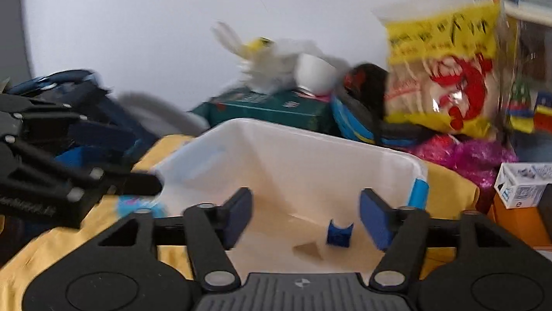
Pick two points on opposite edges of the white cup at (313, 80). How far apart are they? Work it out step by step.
Actual span: about 8.2 cm
Opposite edges: (309, 93), (322, 58)
Apparent span = sqrt((322 - 309)^2 + (93 - 58)^2) = 37 px
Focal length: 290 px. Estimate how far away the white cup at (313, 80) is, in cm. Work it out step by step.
Distance = focal length * actual span / apparent span = 290 * 8.2 / 37 = 64.3 cm
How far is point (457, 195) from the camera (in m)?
0.33
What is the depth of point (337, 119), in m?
0.57
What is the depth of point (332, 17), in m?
0.65
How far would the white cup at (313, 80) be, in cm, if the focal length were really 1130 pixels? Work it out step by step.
Distance = focal length * actual span / apparent span = 1130 * 8.2 / 37 = 250.4 cm
